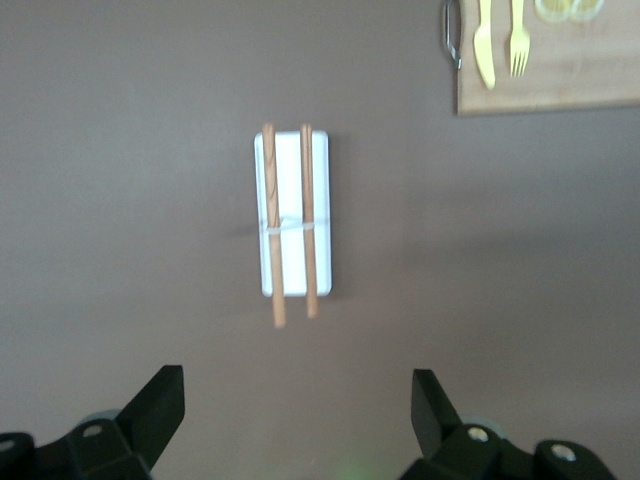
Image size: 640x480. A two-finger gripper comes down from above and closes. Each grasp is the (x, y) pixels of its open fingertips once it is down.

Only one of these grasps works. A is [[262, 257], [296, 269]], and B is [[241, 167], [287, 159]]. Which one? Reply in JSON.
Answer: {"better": "A", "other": "off_balance"}

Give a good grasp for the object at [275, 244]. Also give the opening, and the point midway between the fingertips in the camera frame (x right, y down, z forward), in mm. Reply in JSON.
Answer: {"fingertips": [[262, 228], [290, 227]], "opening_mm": 36, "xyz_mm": [-59, -20, 487]}

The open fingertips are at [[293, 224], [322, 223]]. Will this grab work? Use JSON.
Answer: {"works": true}

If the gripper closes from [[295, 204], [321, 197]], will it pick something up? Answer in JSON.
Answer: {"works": true}

